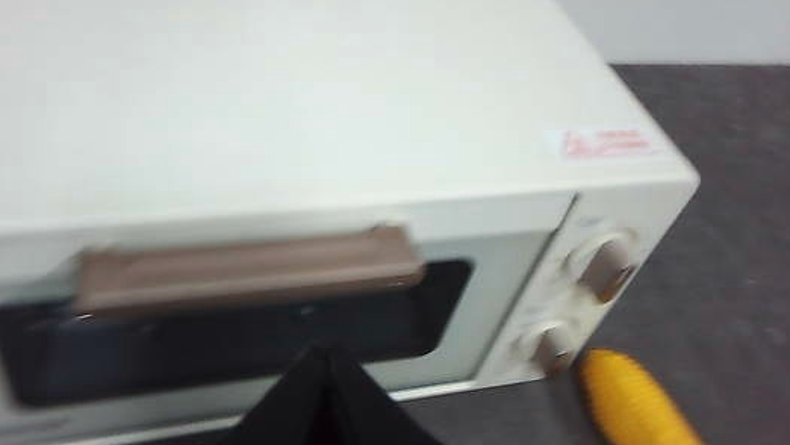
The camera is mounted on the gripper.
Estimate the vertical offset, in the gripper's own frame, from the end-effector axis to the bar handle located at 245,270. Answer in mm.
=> 37 mm down
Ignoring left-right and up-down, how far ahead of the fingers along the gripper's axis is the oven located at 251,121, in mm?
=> 202 mm
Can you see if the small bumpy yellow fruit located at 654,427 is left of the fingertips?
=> No
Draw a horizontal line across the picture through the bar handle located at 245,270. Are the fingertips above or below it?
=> Below
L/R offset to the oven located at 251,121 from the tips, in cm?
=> 3.4 cm left
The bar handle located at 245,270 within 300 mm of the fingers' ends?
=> Yes
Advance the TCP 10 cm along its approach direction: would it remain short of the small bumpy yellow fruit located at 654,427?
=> Yes
